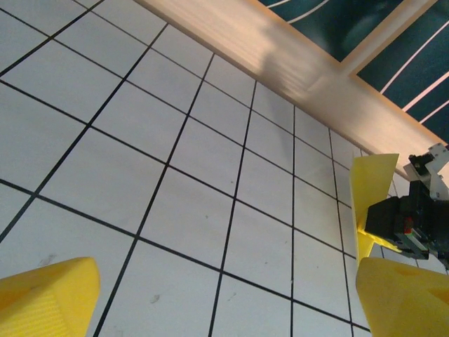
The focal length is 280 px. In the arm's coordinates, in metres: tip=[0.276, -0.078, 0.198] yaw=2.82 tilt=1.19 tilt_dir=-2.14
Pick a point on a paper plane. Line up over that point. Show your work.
Paper plane: at (372, 187)
Where the gripper would land: (103, 334)
Offset right in the picture ≈ 0.290 m
Offset up in the picture ≈ 0.185 m
Picture right, in the arm's axes = (cos(yaw), sin(yaw)) = (cos(2.82), sin(2.82)) = (-0.949, 0.316)
Picture up, in the arm's axes = (-sin(yaw), cos(yaw)) = (-0.316, -0.949)
Move = offset right · picture right + offset up · picture up = 0.290 · (-0.949, 0.316) + 0.185 · (-0.316, -0.949) = (-0.334, -0.084) m
Goal = tip + move = (0.276, -0.078) + (-0.334, -0.084) = (-0.058, -0.162) m
Length of the move = √((-0.334)² + (-0.084)²) = 0.344 m
Lined up before moving (within 0.02 m)? 0.344 ≥ 0.02, so no
